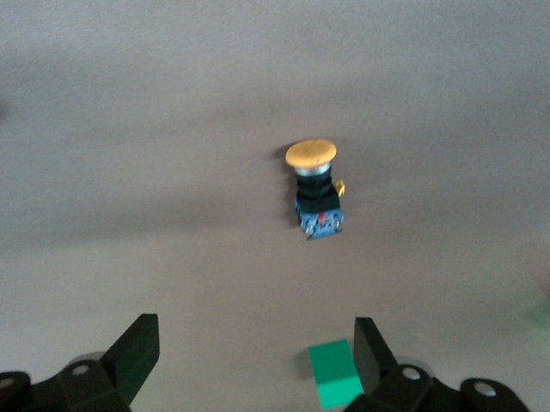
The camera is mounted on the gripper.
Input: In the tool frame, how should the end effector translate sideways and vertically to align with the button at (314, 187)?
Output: It's 3.9 cm to the right and 7.1 cm up in the gripper's frame.
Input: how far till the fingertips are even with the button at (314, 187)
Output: 10.5 cm.
